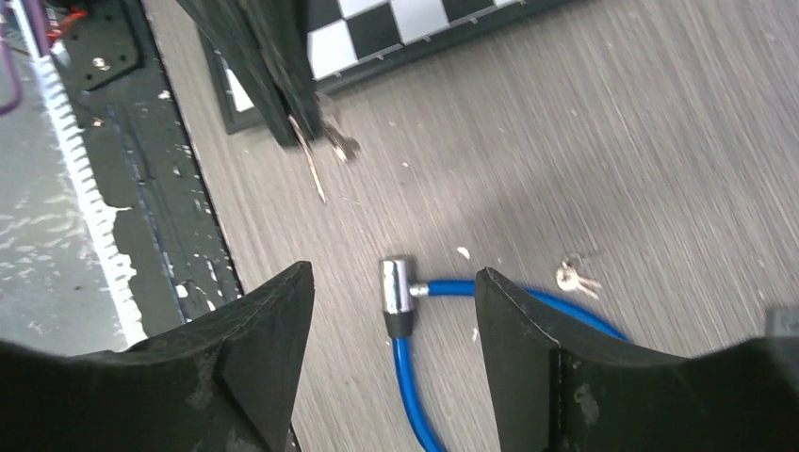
Prompt: Tell me whether the thin metal key at [573, 282] is left or right of the end effector.
Response: right

Prompt: how far in front of the tool tip is the thin metal key at [573, 282], along the approach
I need it in meters.
Response: 0.078

